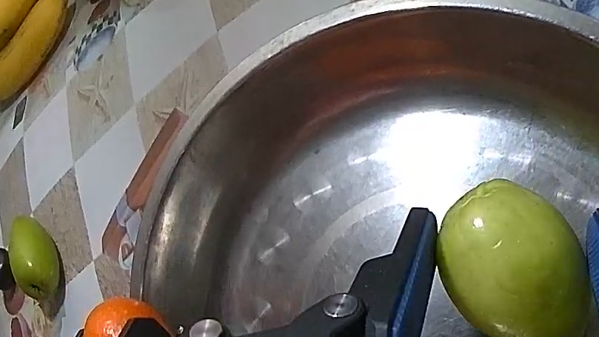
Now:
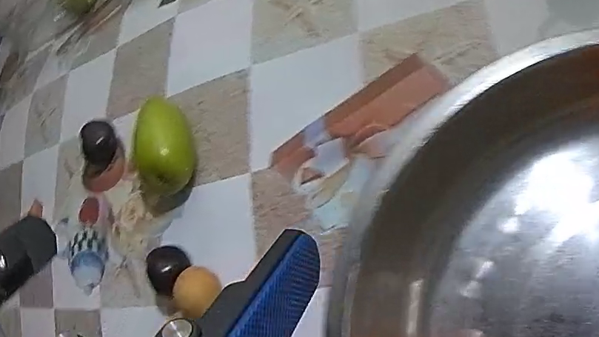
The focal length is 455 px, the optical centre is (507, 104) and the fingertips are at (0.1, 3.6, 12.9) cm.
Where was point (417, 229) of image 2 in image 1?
[195, 281]
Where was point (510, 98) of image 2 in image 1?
[237, 129]
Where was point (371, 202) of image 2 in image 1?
[141, 268]
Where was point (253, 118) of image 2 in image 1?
[84, 210]
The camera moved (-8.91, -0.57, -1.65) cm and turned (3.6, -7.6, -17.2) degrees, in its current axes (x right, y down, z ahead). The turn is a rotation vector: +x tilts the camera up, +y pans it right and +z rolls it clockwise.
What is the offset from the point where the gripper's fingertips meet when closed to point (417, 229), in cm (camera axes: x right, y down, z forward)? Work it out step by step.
In image 1: (195, 281)
Lens distortion: too large to triangulate
Estimated depth ~ 16.7 cm
Right of the camera ~ -3.4 cm
Down from the camera ~ 4.8 cm
Offset = (right, down, depth) - fingertips = (-3.4, 4.8, 16.7) - (0.1, 3.6, 12.9) = (-3.5, 1.2, 3.8) cm
Between the fingers? no
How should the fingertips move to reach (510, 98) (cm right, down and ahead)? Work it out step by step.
In image 1: (237, 129)
Lens distortion: too large to triangulate
Estimated depth ~ 17.6 cm
Right of the camera = (x - centre x) * depth / focal length = (510 - 507) * 17.6 / 455 = 0.1 cm
Down from the camera = (y - centre y) * depth / focal length = (98 - 104) * 17.6 / 455 = -0.2 cm
Offset = (right, down, depth) - fingertips = (0.1, -0.2, 17.6) - (0.1, 3.6, 12.9) = (0.0, -3.8, 4.7) cm
Between the fingers? no
